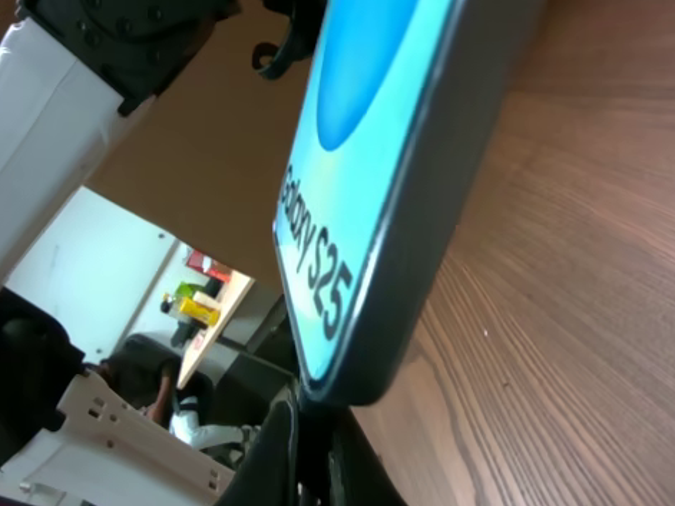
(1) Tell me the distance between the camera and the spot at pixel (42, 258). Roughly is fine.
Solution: 2.5 meters.
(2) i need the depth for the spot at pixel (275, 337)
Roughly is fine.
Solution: 2.9 meters.
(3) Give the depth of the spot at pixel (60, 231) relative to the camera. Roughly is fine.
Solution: 2.4 meters.
